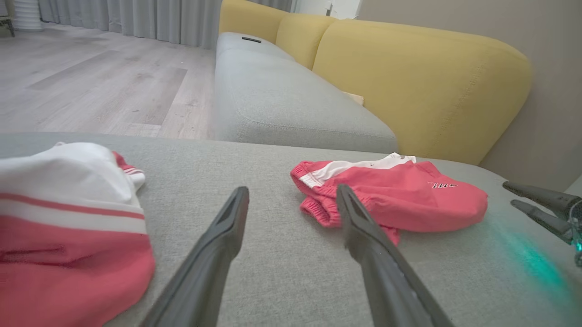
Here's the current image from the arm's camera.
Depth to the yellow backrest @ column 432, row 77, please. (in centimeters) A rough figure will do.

It's about 69 centimeters away.

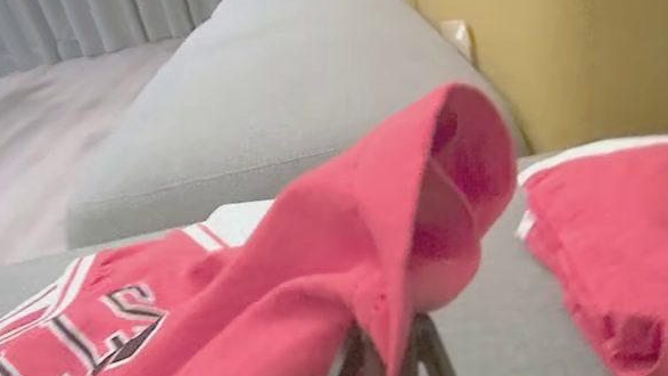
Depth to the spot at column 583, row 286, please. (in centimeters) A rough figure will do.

It's about 24 centimeters away.

